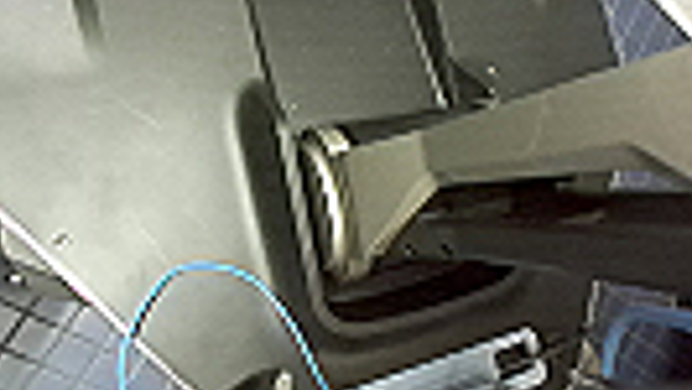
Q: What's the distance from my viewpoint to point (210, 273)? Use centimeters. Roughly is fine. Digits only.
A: 36
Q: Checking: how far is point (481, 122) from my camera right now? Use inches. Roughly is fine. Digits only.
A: 8
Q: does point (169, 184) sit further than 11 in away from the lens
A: Yes
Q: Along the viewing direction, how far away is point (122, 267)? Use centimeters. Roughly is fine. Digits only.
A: 35
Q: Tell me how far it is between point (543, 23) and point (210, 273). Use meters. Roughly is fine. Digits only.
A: 0.44
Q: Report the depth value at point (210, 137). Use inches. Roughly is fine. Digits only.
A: 15
